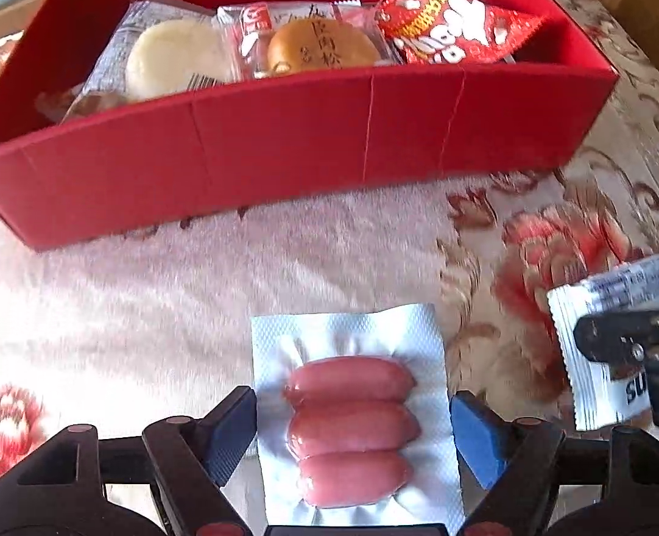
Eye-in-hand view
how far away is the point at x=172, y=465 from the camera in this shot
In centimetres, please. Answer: around 7.9 cm
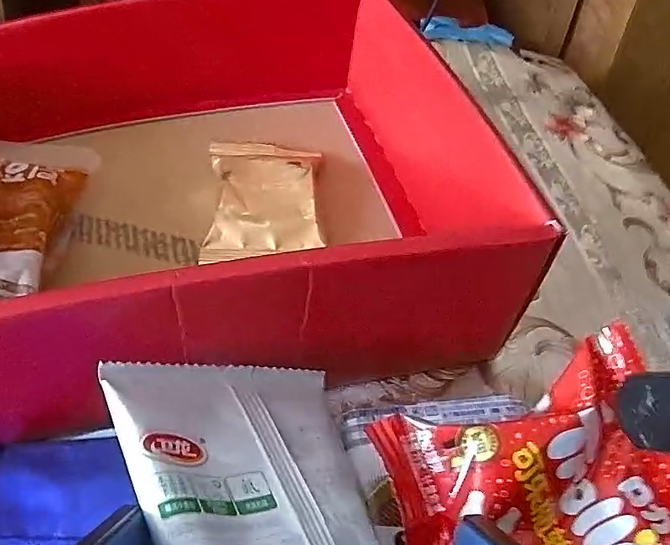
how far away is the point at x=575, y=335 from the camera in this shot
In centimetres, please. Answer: around 24.2 cm
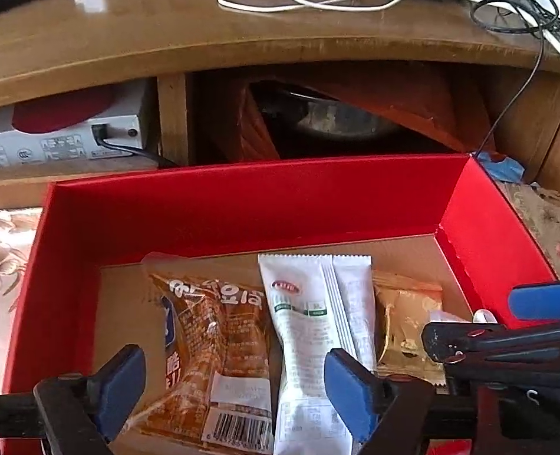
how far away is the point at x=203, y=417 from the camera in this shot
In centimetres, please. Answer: around 18.4 cm
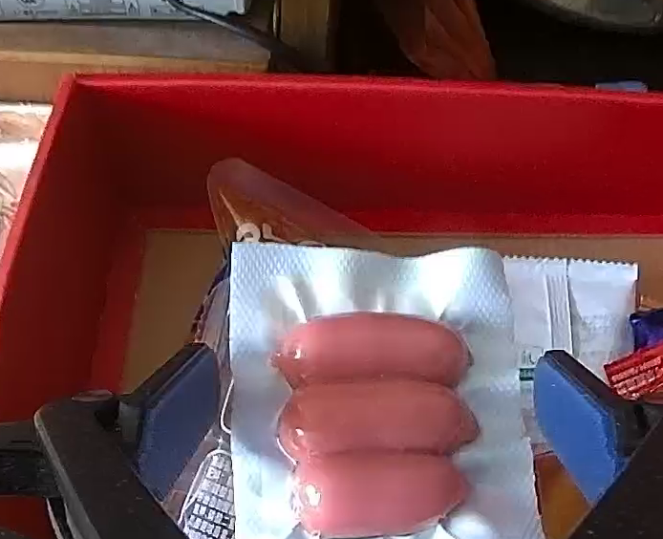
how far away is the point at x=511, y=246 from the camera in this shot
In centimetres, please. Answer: around 26.2 cm
